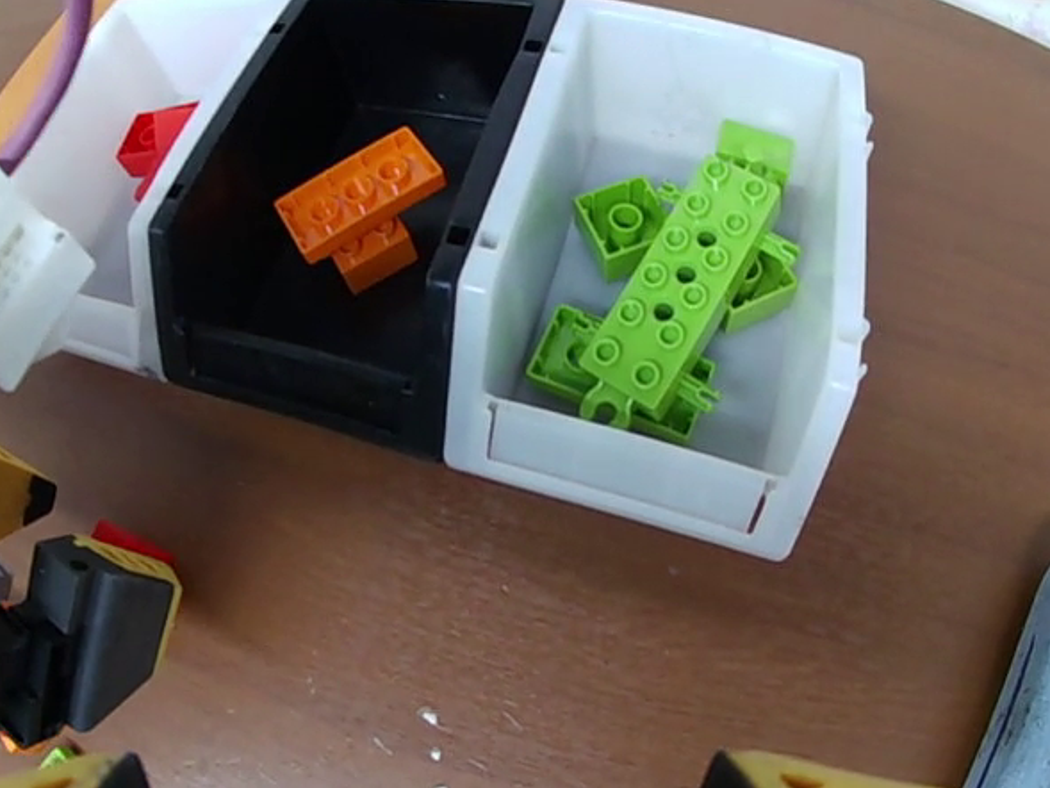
Tell me which of the black bin and the lime green lego at (769, 155) is more distant from the lens.
Answer:
The black bin.
Can you measure the studs-up orange brick at (391, 173) to the black bin at (362, 61) in millimeters?
Answer:
74 millimetres.
The studs-up orange brick at (391, 173), length end to end in millimeters?
Answer:
63 millimetres.
